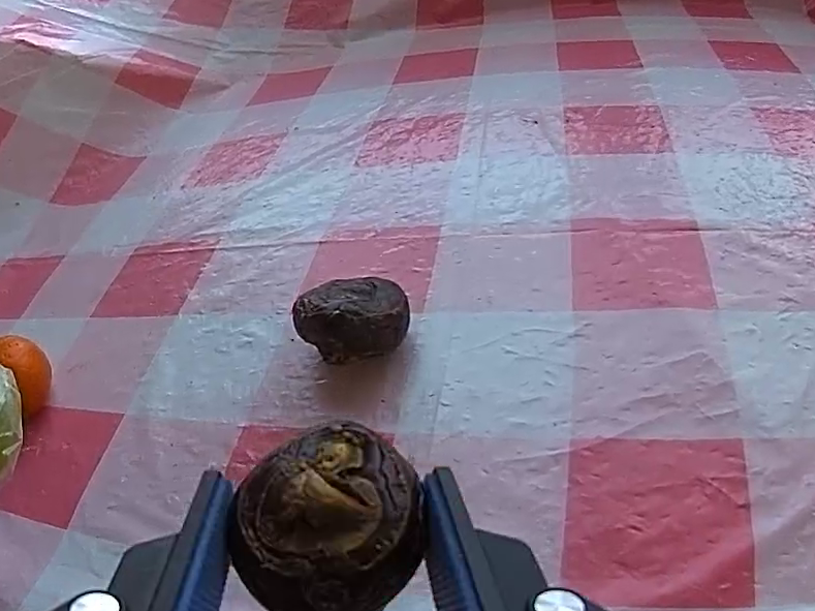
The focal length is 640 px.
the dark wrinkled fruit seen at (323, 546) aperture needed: 3.8 centimetres
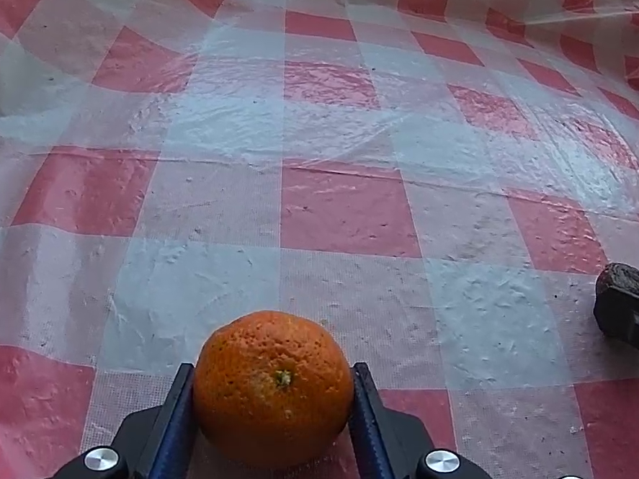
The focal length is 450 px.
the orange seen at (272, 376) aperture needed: 3.8 centimetres
